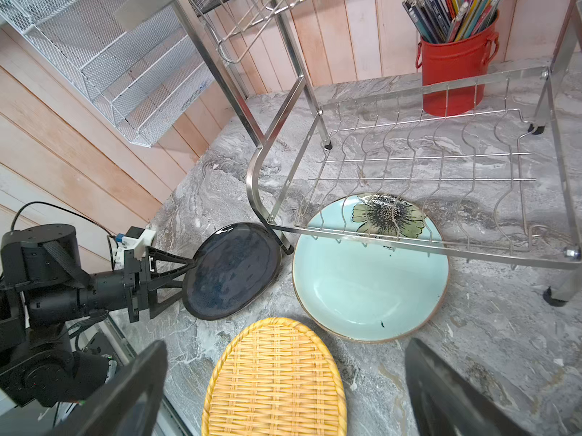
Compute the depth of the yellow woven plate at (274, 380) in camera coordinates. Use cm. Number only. 30.1
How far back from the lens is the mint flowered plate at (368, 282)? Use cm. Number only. 31.8
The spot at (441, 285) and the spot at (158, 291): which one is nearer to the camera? spot at (441, 285)
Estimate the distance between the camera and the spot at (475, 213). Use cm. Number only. 31.9
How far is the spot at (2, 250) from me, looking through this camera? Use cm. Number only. 27.6
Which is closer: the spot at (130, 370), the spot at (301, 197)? spot at (130, 370)
